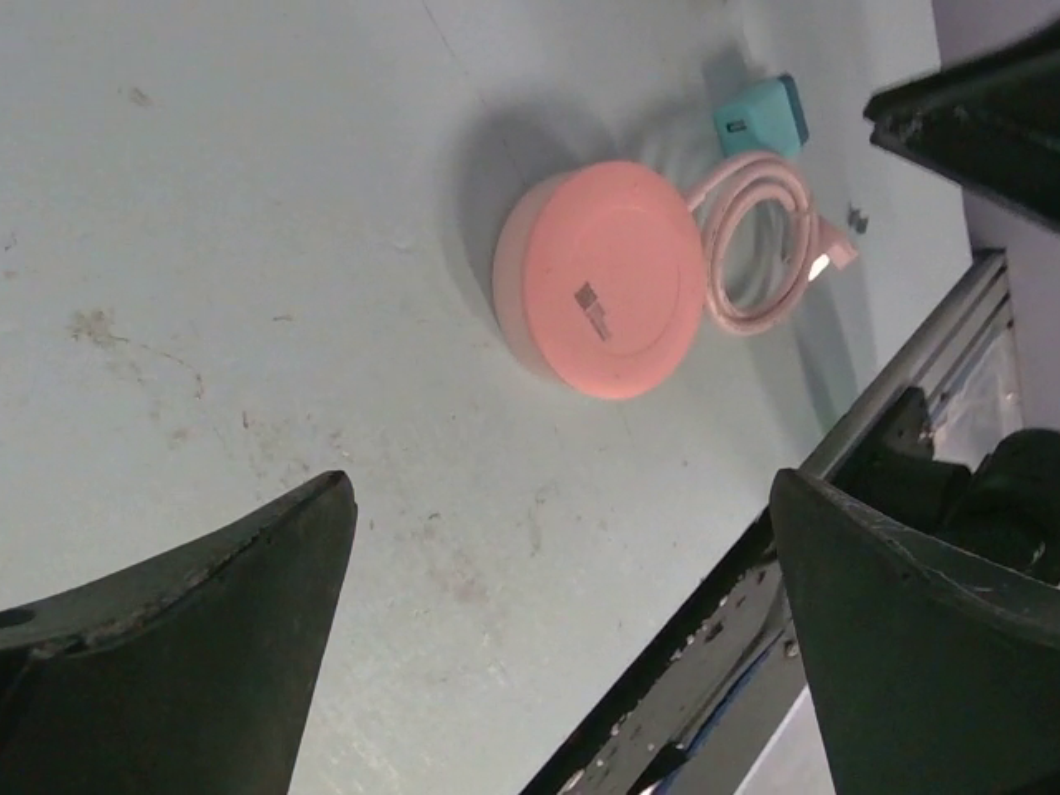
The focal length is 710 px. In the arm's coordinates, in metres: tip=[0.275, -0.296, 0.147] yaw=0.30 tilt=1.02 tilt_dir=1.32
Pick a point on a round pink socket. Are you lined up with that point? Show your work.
Round pink socket: pixel (600, 255)
Going straight down, the gripper lands at: (314, 427)
Offset right in the picture ~ 0.109 m
Offset up in the picture ~ 0.066 m
Picture right, in the arm's axes = (cos(yaw), sin(yaw)) = (cos(0.30), sin(0.30)) = (0.955, 0.296)
Picture up, in the arm's axes = (-sin(yaw), cos(yaw)) = (-0.296, 0.955)
Move = offset right * picture right + offset up * picture up = 0.109 * (0.955, 0.296) + 0.066 * (-0.296, 0.955) = (0.085, 0.095) m
New position = tip + move = (0.275, -0.296) + (0.085, 0.095) = (0.360, -0.201) m
Length of the move = sqrt(0.085**2 + 0.095**2) = 0.127 m
Lined up (within 0.02 m)? 0.127 >= 0.02, so no
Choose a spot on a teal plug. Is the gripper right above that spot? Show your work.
Teal plug: pixel (761, 123)
Going straight down, the gripper lands at: (314, 427)
Offset right in the picture ~ 0.230 m
Offset up in the picture ~ 0.145 m
Picture right, in the arm's axes = (cos(yaw), sin(yaw)) = (cos(0.30), sin(0.30)) = (0.955, 0.296)
Picture up, in the arm's axes = (-sin(yaw), cos(yaw)) = (-0.296, 0.955)
Move = offset right * picture right + offset up * picture up = 0.230 * (0.955, 0.296) + 0.145 * (-0.296, 0.955) = (0.177, 0.207) m
New position = tip + move = (0.275, -0.296) + (0.177, 0.207) = (0.452, -0.089) m
Length of the move = sqrt(0.177**2 + 0.207**2) = 0.272 m
Lined up (within 0.02 m)? 0.272 >= 0.02, so no
